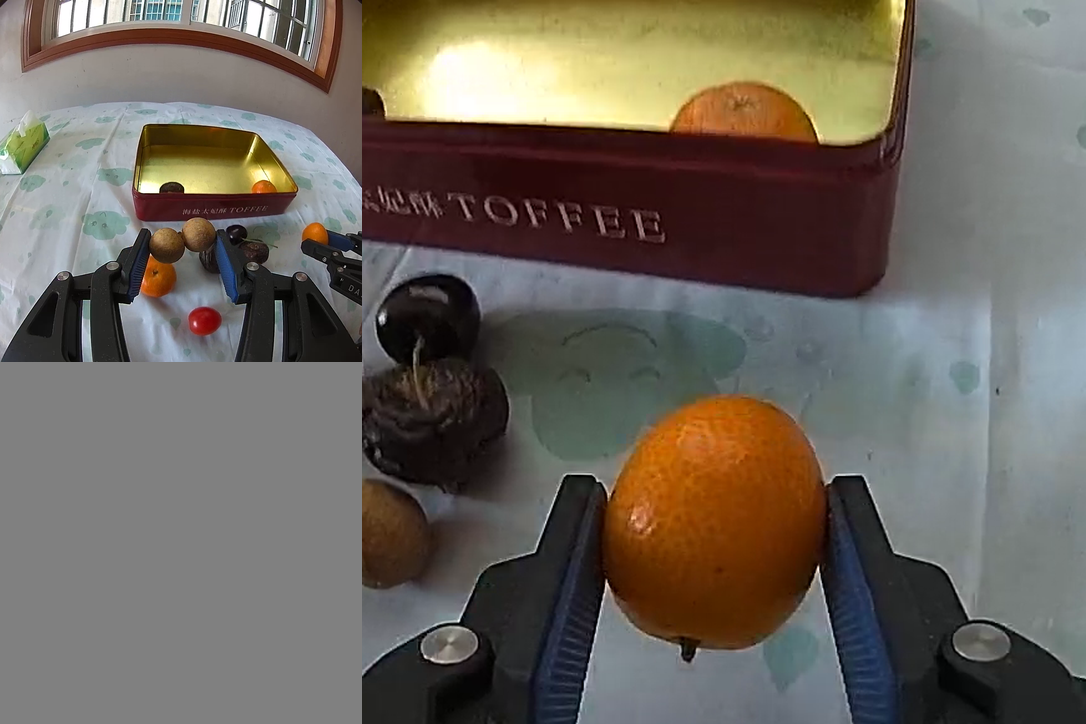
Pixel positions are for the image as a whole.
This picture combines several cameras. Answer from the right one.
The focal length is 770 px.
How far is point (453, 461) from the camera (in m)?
0.16
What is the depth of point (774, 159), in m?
0.16
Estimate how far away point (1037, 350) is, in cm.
18.2
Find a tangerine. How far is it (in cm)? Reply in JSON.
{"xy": [714, 523], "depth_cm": 10.3}
